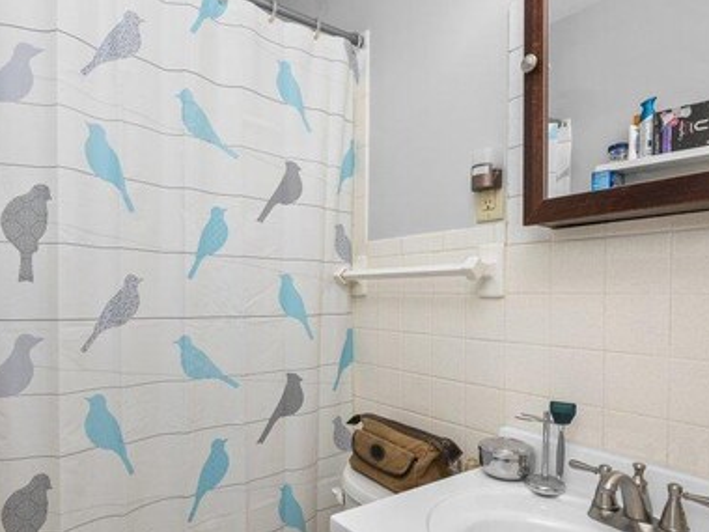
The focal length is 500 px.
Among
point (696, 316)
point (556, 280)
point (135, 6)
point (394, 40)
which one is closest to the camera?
point (696, 316)

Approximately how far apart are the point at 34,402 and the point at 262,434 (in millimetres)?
577

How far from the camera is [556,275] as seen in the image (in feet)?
3.37

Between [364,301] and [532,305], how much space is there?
0.59m

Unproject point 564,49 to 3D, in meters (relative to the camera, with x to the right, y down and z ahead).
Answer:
(0.41, -0.42, 1.00)

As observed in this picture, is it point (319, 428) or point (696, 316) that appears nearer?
point (696, 316)

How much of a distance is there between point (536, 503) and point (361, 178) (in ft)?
3.39

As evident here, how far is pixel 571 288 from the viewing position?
1.00 metres

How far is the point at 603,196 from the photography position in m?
0.90

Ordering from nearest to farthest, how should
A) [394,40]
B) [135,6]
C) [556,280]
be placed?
[556,280] < [135,6] < [394,40]

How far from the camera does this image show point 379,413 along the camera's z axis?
1.47 metres

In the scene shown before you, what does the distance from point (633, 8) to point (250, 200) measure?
0.97m

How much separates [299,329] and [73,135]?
76cm

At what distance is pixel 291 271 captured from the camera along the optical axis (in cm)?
146

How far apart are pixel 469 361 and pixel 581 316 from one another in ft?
0.99

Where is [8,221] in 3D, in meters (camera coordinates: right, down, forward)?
(-0.74, -0.09, 1.06)

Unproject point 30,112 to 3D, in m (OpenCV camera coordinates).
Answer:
(-0.71, -0.33, 1.08)

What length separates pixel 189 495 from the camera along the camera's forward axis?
128cm

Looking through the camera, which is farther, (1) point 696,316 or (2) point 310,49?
(2) point 310,49

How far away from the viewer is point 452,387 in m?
1.24

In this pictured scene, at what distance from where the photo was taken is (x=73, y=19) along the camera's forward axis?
113 centimetres

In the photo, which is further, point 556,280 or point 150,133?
point 150,133

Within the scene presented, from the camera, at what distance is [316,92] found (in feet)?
4.98
